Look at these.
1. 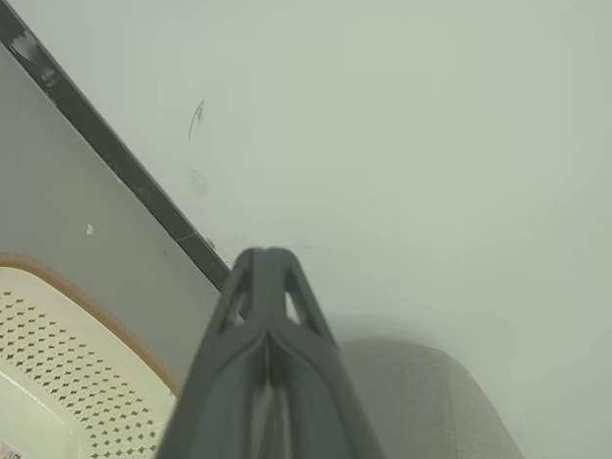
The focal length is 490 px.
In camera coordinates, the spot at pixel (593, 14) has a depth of 0.471 metres.
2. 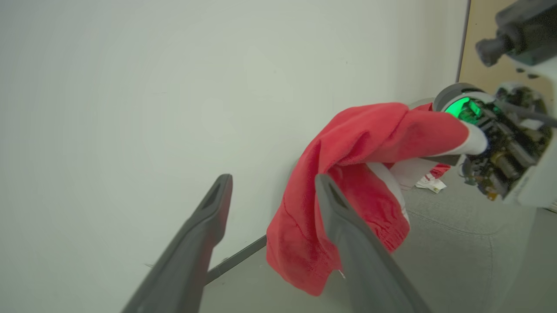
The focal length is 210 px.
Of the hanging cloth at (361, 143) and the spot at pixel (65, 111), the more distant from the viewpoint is the spot at pixel (65, 111).
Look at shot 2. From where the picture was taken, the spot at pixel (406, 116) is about 0.123 metres away.
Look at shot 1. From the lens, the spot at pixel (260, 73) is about 0.573 metres away.
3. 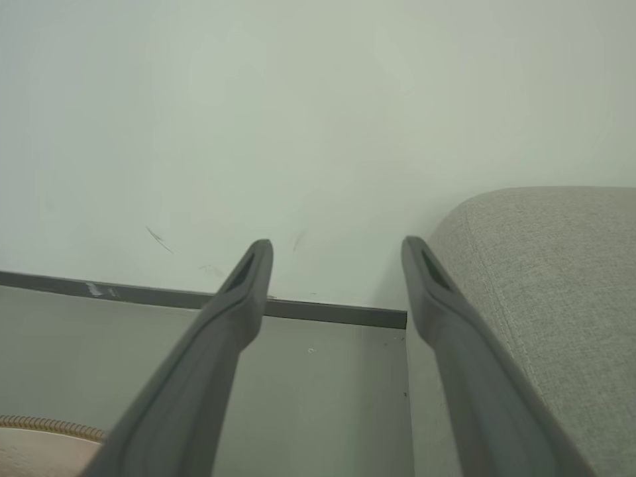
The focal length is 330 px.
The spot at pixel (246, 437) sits 0.471 metres from the camera.
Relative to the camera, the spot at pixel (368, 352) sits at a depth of 0.575 metres.
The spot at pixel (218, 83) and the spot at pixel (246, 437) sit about 0.479 metres from each other.
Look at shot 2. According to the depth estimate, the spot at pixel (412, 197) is 0.421 metres from the camera.
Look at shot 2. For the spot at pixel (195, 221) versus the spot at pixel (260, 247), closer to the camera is the spot at pixel (195, 221).
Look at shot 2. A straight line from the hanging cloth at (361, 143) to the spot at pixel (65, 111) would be 0.521 metres long.
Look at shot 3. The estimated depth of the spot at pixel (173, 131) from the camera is 0.444 metres.
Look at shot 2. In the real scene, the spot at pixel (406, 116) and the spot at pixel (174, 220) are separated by 0.595 metres, point to point.
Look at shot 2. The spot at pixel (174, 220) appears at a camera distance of 0.556 metres.
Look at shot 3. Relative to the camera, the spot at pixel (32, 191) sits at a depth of 0.557 metres.
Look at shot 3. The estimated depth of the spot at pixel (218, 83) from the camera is 0.395 metres.
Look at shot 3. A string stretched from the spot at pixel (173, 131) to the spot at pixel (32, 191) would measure 0.326 metres.
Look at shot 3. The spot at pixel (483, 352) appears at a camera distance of 0.069 metres.
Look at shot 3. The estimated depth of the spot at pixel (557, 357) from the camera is 0.186 metres.
